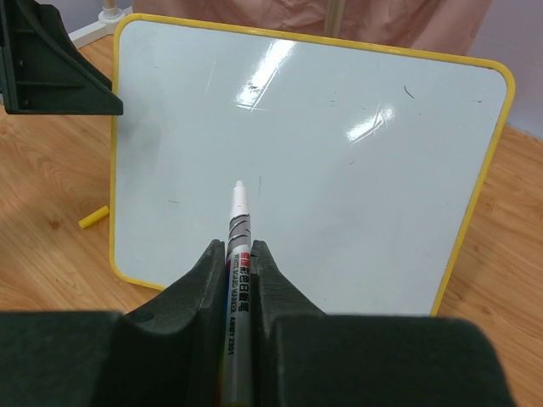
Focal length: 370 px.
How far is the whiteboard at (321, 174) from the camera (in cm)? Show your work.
Actual size ≈ 34.0 cm
Edge pixels: (113, 145), (477, 196)
Size in the image = sqrt((477 - 113)^2 + (196 - 145)^2) = 368 px
Depth = focal length * actual size / size in the image = 370 * 34.0 / 368 = 34.2 cm
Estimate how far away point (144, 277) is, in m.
0.40
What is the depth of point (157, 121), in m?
0.34
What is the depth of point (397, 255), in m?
0.34
